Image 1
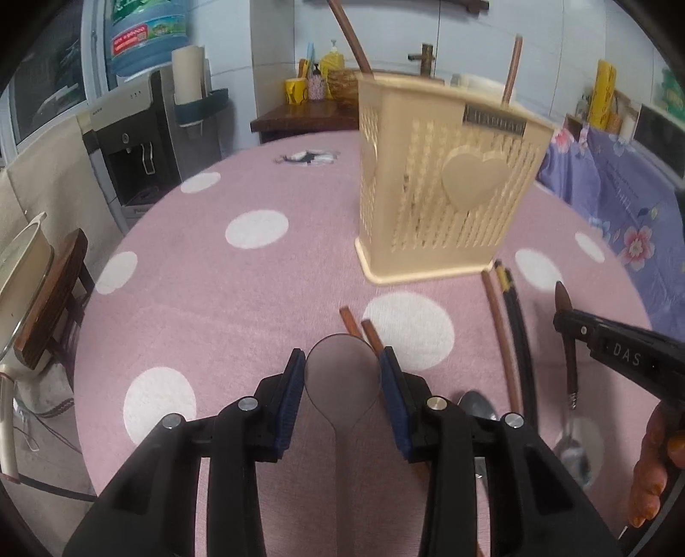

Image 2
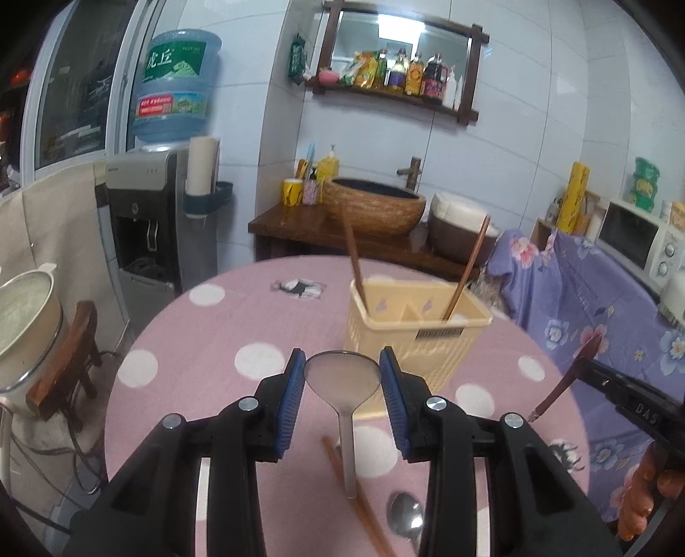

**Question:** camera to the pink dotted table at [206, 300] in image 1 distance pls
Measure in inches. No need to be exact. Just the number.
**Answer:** 8

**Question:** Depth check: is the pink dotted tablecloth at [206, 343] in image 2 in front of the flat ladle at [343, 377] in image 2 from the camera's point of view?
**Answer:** no

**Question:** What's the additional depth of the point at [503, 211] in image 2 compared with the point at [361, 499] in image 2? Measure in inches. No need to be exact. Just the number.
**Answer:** 36

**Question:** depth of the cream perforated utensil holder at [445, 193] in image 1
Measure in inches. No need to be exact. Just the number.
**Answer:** 6

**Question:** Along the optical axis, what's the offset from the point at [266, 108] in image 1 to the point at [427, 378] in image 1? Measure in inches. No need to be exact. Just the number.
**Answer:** -22

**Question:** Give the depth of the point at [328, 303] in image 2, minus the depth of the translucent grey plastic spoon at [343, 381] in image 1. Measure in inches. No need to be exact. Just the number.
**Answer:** 15

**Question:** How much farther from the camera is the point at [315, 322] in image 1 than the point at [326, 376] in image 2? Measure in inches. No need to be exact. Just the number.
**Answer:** 3

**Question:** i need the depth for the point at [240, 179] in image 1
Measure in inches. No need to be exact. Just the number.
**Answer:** 14

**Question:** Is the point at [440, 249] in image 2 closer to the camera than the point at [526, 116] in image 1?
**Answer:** no

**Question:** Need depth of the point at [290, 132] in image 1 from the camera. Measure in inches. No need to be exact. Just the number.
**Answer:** 27

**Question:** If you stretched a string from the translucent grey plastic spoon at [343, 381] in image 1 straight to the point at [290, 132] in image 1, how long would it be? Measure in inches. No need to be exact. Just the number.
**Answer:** 31

